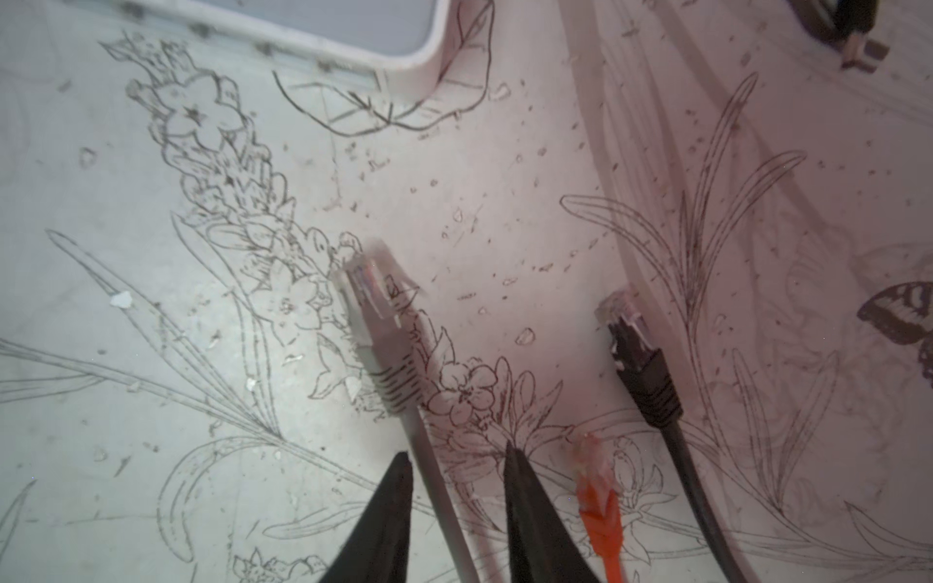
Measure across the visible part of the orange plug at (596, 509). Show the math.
Actual size ≈ 1.4 cm
Edges: (579, 512), (619, 506)
Size in pixels = √((619 − 579)² + (512 − 506)²) = 40 px
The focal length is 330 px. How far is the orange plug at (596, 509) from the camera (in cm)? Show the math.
Distance from the camera = focal length × actual size ÷ size in pixels = 330 × 1.4 ÷ 40 = 11.5 cm
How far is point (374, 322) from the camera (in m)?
0.10
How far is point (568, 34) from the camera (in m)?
0.10
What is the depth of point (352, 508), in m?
0.11
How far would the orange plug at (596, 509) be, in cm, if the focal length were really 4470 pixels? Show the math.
Distance from the camera = focal length × actual size ÷ size in pixels = 4470 × 1.4 ÷ 40 = 156.4 cm
